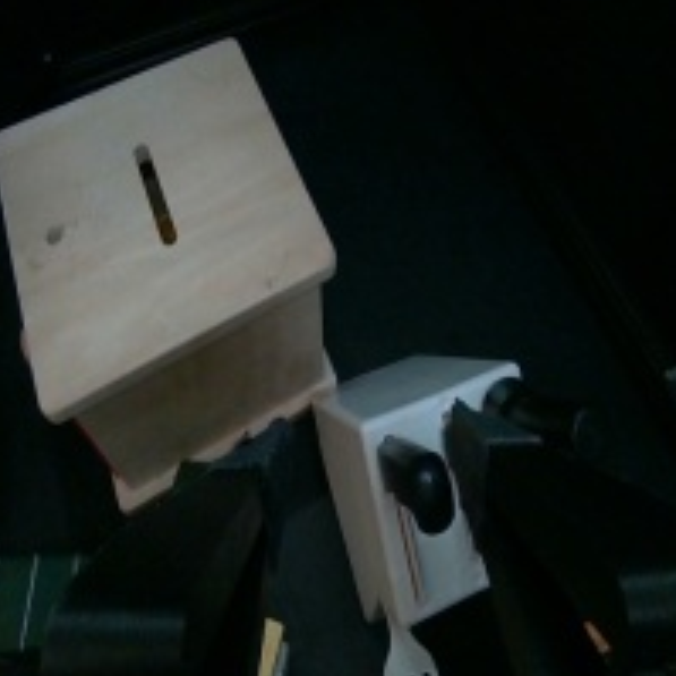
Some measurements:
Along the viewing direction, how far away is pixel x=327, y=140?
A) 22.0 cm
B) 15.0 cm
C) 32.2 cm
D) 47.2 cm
D) 47.2 cm

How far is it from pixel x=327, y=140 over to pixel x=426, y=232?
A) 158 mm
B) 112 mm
B) 112 mm

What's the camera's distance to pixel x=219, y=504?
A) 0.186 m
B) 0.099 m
B) 0.099 m

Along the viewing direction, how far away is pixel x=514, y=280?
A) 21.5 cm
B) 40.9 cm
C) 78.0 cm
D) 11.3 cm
B) 40.9 cm

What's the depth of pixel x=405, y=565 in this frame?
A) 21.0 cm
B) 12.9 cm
A) 21.0 cm

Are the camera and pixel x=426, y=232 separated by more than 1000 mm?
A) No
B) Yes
A) No

